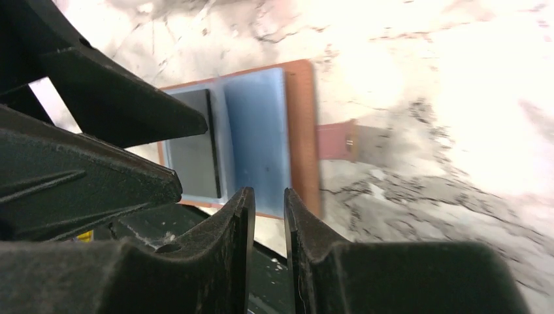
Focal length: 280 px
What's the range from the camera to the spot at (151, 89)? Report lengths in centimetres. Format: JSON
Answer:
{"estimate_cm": 16.1}
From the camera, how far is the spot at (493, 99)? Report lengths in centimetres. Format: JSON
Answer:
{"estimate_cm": 12.9}
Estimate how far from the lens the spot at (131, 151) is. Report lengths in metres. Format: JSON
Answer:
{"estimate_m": 0.288}
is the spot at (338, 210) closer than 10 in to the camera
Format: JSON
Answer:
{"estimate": true}
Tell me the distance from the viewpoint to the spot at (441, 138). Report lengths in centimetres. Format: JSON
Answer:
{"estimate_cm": 14.3}
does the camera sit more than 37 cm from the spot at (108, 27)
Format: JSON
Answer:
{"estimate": false}
